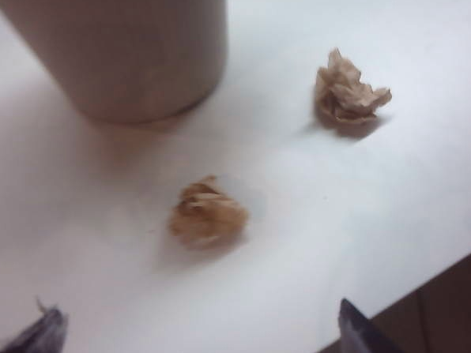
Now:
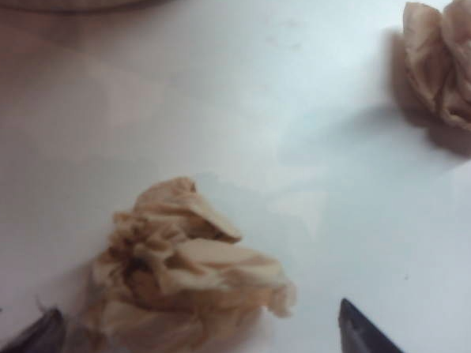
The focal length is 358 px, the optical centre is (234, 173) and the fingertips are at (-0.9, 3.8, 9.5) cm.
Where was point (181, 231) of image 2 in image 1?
[197, 190]
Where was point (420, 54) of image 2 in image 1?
[321, 94]
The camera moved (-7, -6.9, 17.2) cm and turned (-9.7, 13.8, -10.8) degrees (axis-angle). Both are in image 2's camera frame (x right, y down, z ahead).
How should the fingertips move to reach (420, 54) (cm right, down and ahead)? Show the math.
Match in image 1: (321, 94)
Lens distortion: small
With the camera's turn undone = (321, 94) rotated by (9.7, -13.8, 10.8) degrees = (255, 42)
Disparity in x = 255 - 420 = -165 px
Pixels from centre = 255 - 234 = 21 px
Depth = (focal length * move right - pixels from centre * move ahead) / disparity = (358 * (-7) - 21 * 17.2) / (-165) = (-2506 - 361.2) / (-165) = -2867.2 / (-165) = 17.4 cm
Right of the camera = (x - centre x) * depth / focal length = (420 - 234) * 17.4 / 358 = 9.0 cm
Down from the camera = (y - centre y) * depth / focal length = (54 - 173) * 17.4 / 358 = -5.8 cm
Offset = (right, down, depth) - fingertips = (9.0, -5.8, 17.4) - (-0.9, 3.8, 9.5) = (9.9, -9.6, 7.9) cm
Would closing now pinch that exact spot? no
